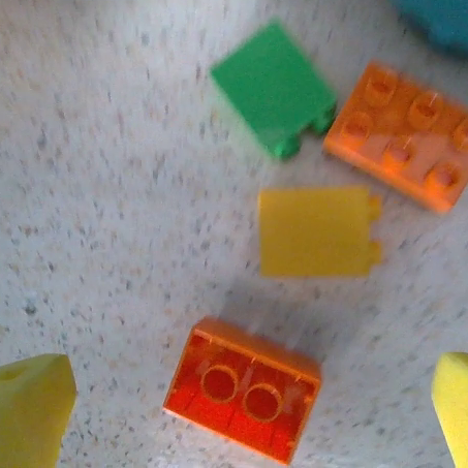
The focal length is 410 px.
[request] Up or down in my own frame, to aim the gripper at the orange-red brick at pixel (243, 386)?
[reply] down
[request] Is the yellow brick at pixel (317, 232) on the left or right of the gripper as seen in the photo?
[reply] right
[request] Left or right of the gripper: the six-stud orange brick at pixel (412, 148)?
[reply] right
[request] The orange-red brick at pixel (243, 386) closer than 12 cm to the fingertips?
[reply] yes
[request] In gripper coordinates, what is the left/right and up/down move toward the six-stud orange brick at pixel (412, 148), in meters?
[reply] right 0.053 m, up 0.036 m
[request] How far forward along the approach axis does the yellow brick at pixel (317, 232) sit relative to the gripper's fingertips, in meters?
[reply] roughly 0.058 m
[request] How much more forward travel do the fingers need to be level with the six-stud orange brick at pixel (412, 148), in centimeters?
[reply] roughly 6.2 cm
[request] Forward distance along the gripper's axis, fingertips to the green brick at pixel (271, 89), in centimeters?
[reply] roughly 8.3 cm
